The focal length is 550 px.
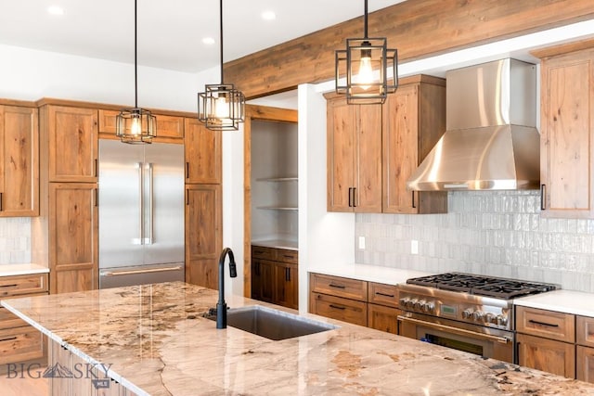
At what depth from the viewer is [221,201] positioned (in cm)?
601

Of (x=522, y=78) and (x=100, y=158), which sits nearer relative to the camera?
(x=522, y=78)

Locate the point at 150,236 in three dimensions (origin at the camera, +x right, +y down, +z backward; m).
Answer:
(-1.45, 0.39, -5.42)

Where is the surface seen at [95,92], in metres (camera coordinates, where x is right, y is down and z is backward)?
(-2.09, -1.10, -5.67)

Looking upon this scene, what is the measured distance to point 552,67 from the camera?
11.3 ft

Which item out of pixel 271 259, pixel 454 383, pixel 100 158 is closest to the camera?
pixel 454 383

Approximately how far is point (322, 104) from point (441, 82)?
1.13 meters

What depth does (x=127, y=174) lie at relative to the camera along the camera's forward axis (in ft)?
17.3

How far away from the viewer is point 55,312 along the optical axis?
2898mm

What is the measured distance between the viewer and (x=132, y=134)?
10.6 feet

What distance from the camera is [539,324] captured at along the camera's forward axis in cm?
327

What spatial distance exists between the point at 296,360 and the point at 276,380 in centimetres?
24

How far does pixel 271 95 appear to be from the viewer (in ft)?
19.5

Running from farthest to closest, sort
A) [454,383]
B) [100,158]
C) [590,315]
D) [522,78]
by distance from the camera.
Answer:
[100,158] → [522,78] → [590,315] → [454,383]

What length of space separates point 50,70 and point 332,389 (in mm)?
4853

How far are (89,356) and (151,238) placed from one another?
338 centimetres

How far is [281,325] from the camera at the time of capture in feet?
9.51

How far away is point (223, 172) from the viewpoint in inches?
237

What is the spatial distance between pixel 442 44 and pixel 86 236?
3525mm

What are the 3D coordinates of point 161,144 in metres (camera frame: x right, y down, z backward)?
(-1.36, -0.54, -5.51)

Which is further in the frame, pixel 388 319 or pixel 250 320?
pixel 388 319

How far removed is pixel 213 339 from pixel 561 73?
265cm

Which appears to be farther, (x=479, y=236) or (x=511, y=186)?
(x=479, y=236)
